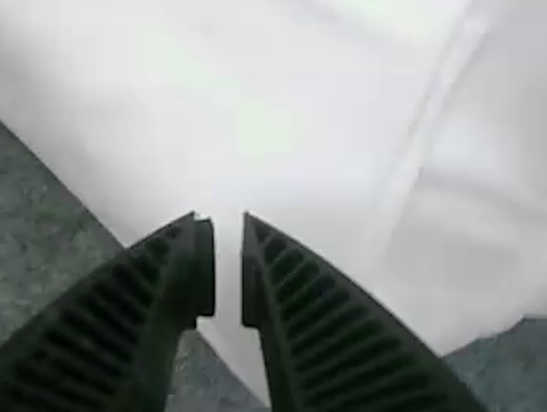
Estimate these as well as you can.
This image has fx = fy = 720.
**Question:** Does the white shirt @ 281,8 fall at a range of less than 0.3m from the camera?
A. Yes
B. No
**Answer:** A

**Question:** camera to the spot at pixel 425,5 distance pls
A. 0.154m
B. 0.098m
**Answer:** A

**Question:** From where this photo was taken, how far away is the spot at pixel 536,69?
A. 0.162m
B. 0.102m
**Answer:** A

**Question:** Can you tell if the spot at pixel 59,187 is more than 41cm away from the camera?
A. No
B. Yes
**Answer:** A

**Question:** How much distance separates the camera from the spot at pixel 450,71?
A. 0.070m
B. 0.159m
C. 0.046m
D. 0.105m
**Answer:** B

